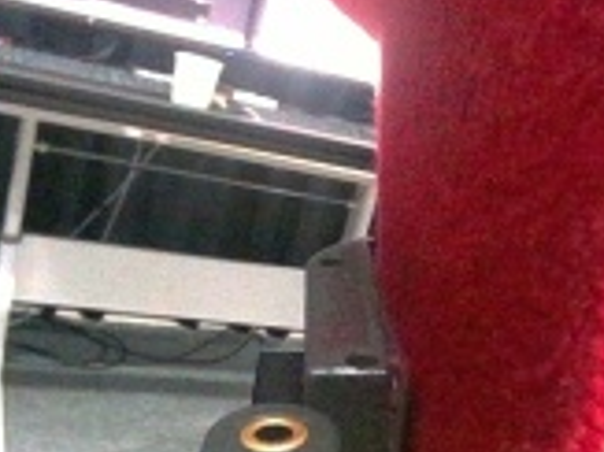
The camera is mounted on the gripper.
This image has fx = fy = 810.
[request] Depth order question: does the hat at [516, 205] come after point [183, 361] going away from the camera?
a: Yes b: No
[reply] b
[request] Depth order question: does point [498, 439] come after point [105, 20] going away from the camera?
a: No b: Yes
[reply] a
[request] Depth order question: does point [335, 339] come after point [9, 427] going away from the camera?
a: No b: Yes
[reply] a
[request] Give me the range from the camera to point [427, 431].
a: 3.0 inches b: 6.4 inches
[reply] a
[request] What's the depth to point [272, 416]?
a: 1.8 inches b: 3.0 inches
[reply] b
